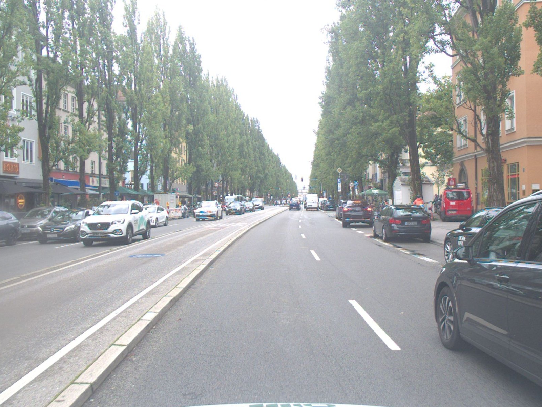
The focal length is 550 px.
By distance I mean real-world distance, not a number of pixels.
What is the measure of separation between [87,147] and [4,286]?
30672mm

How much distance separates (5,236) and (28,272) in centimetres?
1119

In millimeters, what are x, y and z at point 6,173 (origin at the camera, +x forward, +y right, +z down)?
(42692, -20777, -2263)

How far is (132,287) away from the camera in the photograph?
928cm

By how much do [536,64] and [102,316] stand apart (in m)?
15.5

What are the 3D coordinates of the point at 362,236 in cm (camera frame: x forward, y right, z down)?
(2373, 398, 138)

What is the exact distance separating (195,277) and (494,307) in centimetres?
648

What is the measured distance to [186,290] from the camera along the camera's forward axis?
29.9 ft

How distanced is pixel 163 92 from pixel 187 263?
55898 millimetres

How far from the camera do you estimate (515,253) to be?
4504 mm

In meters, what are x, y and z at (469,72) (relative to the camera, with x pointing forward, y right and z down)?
(23.00, 8.31, -5.22)

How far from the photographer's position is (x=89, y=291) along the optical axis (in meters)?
9.12

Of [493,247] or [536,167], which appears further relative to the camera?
[536,167]

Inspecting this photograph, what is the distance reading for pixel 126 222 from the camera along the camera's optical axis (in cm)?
2141

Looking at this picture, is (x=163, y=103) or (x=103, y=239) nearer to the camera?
(x=103, y=239)

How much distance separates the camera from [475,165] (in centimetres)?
4542

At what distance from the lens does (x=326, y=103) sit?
79817mm

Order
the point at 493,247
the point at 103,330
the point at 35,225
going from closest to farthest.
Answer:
the point at 493,247, the point at 103,330, the point at 35,225

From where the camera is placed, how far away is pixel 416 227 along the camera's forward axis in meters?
21.0

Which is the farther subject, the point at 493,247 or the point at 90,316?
the point at 90,316

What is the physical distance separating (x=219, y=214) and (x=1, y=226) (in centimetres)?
2520

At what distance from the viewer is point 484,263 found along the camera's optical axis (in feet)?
15.9

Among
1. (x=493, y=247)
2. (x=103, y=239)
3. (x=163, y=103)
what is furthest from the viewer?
(x=163, y=103)
